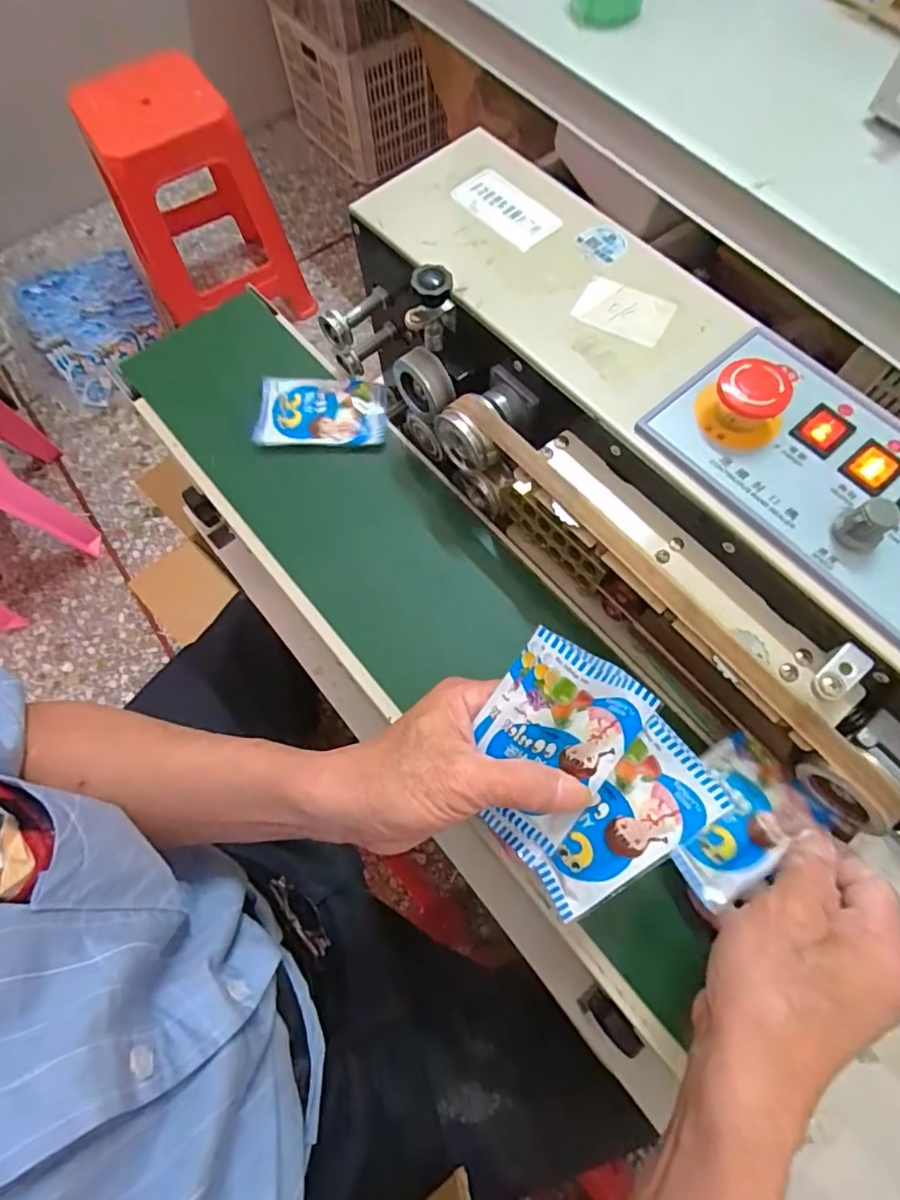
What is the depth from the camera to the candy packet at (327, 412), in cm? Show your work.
Opposite edges: (258, 417), (386, 417)
True size across the view ≈ 10.6 cm
Apparent size = 386 - 258 = 128 px
Focal length ≈ 570 px
Distance = focal length · true size / apparent size = 570 · 10.6 / 128 = 47.2 cm
